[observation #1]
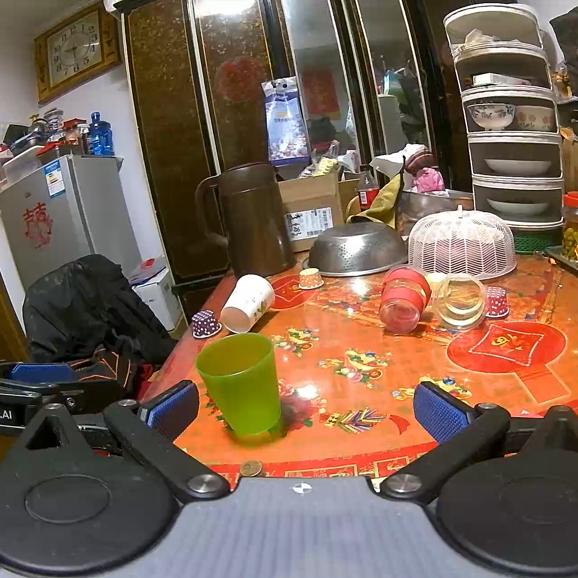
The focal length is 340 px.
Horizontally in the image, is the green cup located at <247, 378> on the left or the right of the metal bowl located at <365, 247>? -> left
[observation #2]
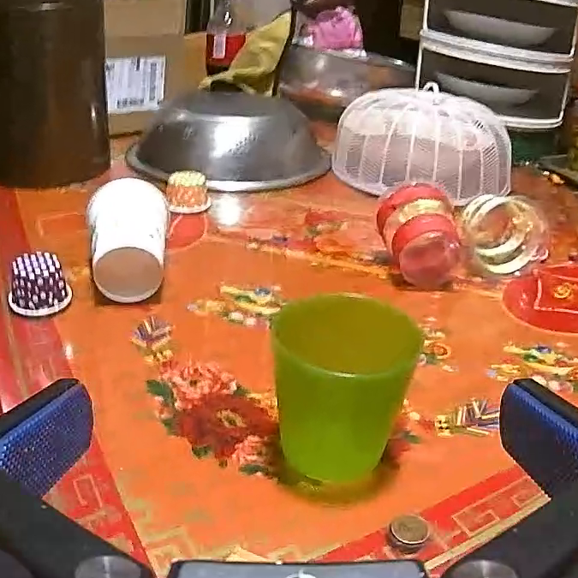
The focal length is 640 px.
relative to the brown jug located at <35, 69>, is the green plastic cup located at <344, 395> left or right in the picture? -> right
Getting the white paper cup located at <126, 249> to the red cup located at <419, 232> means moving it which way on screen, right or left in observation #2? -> right
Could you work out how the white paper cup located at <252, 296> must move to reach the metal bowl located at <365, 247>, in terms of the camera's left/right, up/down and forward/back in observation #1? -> right by 20.3 cm, up by 10.5 cm, forward by 17.2 cm
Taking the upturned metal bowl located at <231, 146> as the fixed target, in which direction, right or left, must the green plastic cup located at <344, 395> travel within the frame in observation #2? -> left
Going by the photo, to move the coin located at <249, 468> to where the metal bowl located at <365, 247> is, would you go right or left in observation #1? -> right
